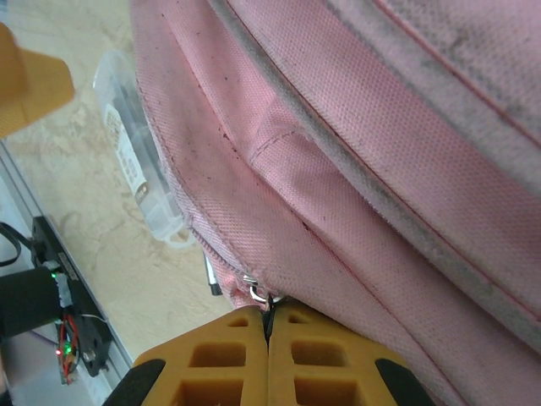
[request] what's the real distance the spot at pixel (x=394, y=238) to the spot at pixel (x=508, y=183)
Report lengths in inches.
[reply] 1.1 in
[request] What depth does the camera see the spot at pixel (x=508, y=183) at? Report lengths in inches.
[reply] 2.6 in
[request] Estimate the camera's range to the spot at pixel (x=394, y=238). Report lengths in inches.
[reply] 3.3 in
[request] what is distance of the spot at pixel (x=322, y=267) to the camera
Report lengths in inches.
[reply] 3.3 in
[request] Range to the spot at pixel (x=75, y=30)? Report lengths in inches.
[reply] 11.2 in
[request] Is the spot at pixel (x=112, y=35) more than 4 in from where the picture was taken? (yes/no)
[reply] yes
[request] What's the camera's distance to the spot at pixel (x=248, y=27)? Report lengths in inches.
[reply] 3.6 in
